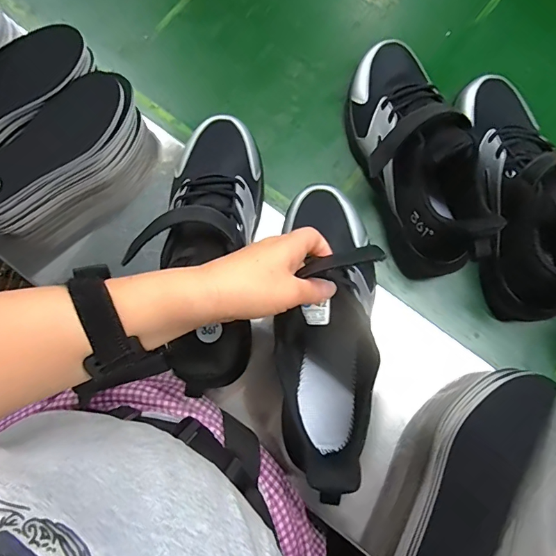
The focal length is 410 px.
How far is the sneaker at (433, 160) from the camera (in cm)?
45.1
